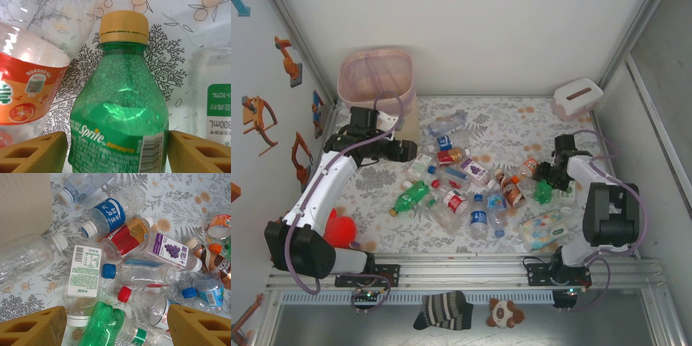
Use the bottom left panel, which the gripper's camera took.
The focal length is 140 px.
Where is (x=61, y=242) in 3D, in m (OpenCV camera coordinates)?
(-0.096, -0.032, 0.261)

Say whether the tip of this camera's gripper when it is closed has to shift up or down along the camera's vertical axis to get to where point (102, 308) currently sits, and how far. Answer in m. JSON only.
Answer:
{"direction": "down", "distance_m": 0.054}

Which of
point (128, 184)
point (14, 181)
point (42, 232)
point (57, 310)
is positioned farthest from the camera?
point (128, 184)

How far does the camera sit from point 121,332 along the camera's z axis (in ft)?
0.877

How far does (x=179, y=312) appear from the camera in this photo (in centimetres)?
7.7

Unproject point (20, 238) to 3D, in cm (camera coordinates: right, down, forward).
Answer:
(-16.3, -3.7, 24.5)

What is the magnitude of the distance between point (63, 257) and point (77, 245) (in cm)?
5.0

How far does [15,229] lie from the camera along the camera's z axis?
211 mm

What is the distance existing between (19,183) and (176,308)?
7.18 inches

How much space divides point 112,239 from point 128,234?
1.45 inches

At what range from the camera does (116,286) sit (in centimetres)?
31.7

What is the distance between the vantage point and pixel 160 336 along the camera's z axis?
0.287 meters

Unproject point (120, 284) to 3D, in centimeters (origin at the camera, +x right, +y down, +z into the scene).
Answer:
(1.5, 5.6, 32.1)

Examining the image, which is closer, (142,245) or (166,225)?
(142,245)

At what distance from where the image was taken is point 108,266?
28.1cm

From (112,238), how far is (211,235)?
1.116 feet

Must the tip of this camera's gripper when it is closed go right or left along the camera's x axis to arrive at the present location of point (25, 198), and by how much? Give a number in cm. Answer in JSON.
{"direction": "left", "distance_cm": 10.9}

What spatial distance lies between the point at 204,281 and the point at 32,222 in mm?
381

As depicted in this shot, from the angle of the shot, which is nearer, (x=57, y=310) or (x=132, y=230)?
(x=57, y=310)

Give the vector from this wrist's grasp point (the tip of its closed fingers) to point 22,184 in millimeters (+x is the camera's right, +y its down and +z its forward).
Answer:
(-99, -114, 55)

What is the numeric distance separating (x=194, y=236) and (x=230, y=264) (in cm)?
11.8

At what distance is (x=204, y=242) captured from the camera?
425 mm

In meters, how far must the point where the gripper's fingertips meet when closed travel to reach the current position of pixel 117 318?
0.181

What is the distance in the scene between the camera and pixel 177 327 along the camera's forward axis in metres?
0.080

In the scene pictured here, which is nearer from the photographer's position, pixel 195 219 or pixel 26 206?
pixel 26 206

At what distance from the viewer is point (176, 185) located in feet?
1.448

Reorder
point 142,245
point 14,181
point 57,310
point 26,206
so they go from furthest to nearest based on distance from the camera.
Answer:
point 142,245 > point 26,206 > point 14,181 > point 57,310
